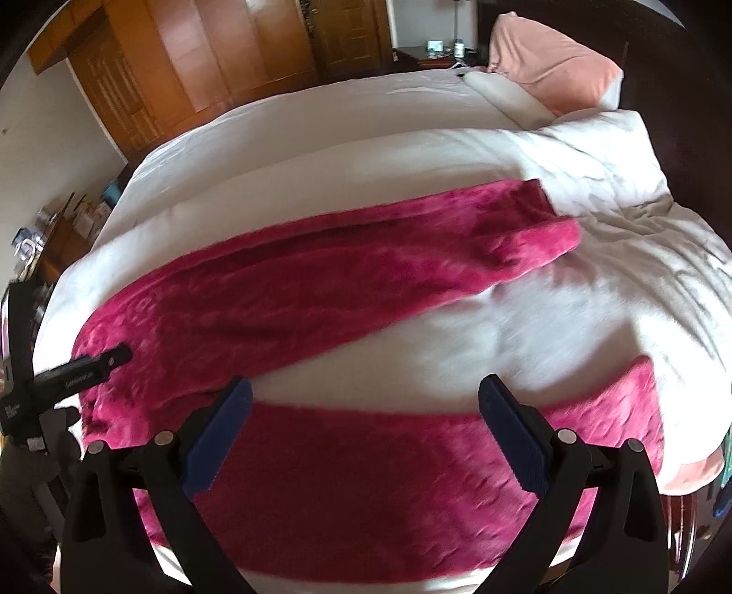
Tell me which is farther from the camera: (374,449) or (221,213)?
(221,213)

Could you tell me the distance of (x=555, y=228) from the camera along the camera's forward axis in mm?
279

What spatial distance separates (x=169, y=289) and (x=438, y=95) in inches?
45.35

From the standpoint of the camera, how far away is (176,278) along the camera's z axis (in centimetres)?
39.6

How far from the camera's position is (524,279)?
30.8 centimetres

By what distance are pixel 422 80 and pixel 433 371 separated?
1.360m

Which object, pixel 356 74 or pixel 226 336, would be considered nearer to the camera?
pixel 226 336

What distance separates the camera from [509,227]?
1.139ft

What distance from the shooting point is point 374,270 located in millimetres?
346

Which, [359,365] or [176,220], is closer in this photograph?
[359,365]

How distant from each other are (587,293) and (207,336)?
0.485m

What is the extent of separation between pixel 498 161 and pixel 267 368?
0.500 metres

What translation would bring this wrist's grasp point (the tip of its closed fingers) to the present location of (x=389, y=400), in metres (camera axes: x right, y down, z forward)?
(0.029, 0.074, 0.172)

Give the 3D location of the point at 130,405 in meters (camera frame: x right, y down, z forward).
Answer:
(-0.362, 0.164, 0.317)

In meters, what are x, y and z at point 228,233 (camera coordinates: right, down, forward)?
(-0.225, -0.114, 0.440)

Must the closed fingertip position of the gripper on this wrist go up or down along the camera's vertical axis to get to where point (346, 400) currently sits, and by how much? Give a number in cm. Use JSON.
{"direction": "down", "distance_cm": 7.4}

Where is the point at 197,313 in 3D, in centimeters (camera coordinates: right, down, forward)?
(-23.6, 1.8, 36.6)

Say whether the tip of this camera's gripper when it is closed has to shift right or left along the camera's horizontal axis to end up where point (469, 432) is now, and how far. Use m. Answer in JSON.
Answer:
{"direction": "right", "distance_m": 0.115}

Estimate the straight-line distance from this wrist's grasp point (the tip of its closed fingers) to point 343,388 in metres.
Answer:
0.195

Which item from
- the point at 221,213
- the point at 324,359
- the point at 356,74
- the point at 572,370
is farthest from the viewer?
the point at 356,74

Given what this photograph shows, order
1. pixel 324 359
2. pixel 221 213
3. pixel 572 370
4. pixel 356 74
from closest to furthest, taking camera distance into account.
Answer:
pixel 572 370
pixel 324 359
pixel 221 213
pixel 356 74

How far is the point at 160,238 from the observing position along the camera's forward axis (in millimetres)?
470

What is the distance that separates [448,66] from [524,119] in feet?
2.887

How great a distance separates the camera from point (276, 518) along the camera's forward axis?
255 mm

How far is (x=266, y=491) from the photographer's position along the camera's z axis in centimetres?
27.0

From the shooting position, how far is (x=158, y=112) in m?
1.832

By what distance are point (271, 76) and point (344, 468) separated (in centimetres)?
281.8
